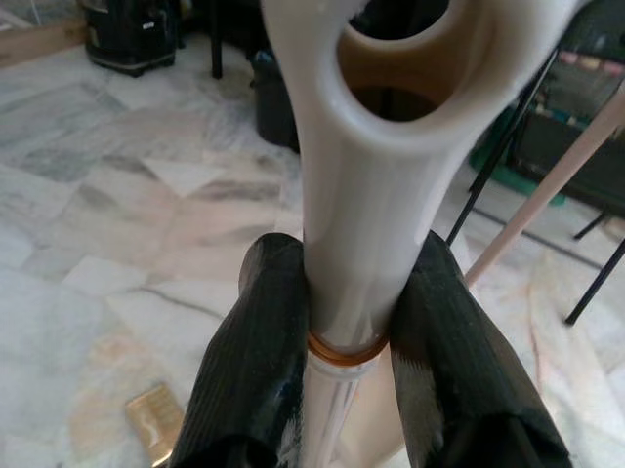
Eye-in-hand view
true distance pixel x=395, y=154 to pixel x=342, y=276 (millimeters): 23
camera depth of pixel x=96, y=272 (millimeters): 1014
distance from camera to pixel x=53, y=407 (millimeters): 808
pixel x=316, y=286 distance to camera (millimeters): 77
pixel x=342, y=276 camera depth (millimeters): 72
